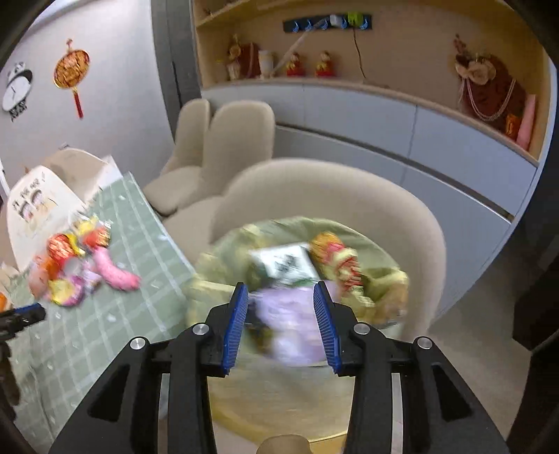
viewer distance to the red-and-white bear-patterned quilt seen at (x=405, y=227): Not in view
beige chair visible: Yes
point (x=453, y=272) distance from the yellow-green bag seen at (x=384, y=279): 67.3 centimetres
